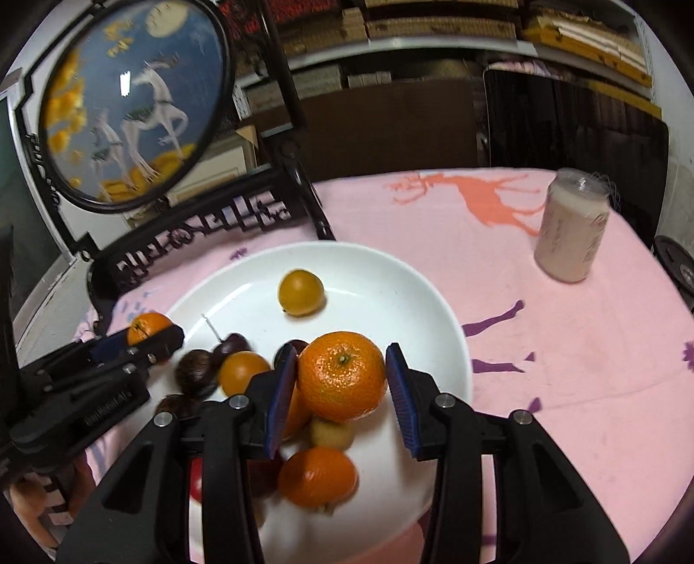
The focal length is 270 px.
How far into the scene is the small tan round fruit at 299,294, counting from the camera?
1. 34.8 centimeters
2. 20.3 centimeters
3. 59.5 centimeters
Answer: 2
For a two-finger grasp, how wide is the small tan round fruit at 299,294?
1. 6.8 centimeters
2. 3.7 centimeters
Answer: 2
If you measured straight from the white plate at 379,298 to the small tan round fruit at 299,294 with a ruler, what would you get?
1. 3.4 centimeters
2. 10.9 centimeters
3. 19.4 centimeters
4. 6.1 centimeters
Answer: 4
